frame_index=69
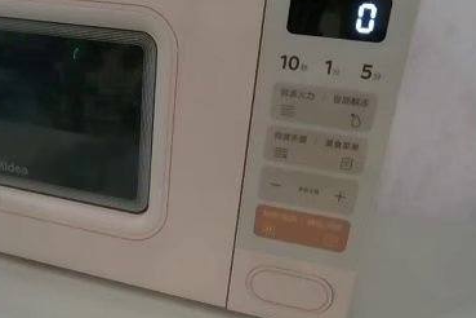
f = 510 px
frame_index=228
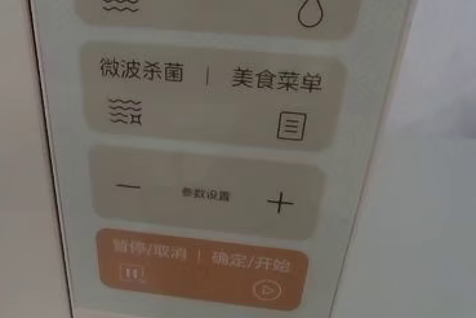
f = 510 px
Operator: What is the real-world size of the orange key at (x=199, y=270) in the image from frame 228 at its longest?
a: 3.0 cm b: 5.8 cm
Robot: b
